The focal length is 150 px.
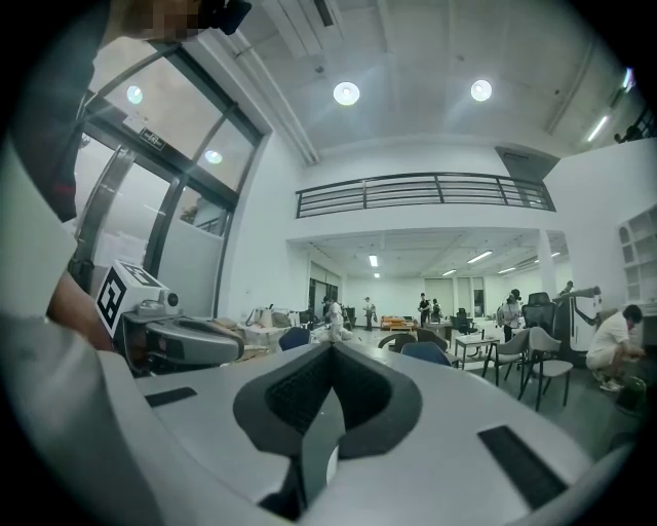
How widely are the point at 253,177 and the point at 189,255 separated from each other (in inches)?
73.21

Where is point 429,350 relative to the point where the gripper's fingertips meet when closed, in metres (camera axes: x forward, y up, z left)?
(0.998, -0.730, -0.861)

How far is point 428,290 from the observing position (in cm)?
677.7

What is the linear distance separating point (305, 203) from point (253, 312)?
286.8 cm

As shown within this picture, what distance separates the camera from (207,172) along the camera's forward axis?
2.026m

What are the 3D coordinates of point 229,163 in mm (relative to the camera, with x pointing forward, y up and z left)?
(2468, 1929, 2026)

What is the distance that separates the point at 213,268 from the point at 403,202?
3977 millimetres

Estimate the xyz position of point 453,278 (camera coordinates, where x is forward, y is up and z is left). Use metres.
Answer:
(6.428, -0.892, -5.963)

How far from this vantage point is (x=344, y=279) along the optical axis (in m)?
7.393

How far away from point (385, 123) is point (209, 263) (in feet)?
16.540

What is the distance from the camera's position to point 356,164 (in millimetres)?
3785

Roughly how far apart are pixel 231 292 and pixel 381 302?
644.8 cm

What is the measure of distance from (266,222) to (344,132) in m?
3.211

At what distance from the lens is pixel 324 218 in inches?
132.91

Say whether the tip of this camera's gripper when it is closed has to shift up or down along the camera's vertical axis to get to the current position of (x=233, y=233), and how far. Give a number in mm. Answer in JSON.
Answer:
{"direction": "up", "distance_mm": 521}

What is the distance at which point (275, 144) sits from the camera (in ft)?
10.229

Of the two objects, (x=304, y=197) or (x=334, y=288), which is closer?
(x=304, y=197)

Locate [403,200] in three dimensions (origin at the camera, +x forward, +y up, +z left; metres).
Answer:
(3.152, 1.335, -1.620)

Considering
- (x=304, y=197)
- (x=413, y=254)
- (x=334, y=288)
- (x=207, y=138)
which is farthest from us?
(x=334, y=288)

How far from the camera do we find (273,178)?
314.1 cm

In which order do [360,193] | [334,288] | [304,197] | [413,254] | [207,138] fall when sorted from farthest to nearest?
[334,288], [413,254], [304,197], [360,193], [207,138]

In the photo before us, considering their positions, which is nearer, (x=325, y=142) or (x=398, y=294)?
(x=325, y=142)

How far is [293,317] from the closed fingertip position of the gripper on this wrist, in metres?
2.714

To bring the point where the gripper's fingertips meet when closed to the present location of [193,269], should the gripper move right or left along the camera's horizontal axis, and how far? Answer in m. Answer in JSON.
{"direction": "left", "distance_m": 2.126}

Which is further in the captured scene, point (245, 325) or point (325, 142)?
point (325, 142)

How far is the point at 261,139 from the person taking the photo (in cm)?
305.9

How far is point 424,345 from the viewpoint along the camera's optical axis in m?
1.144
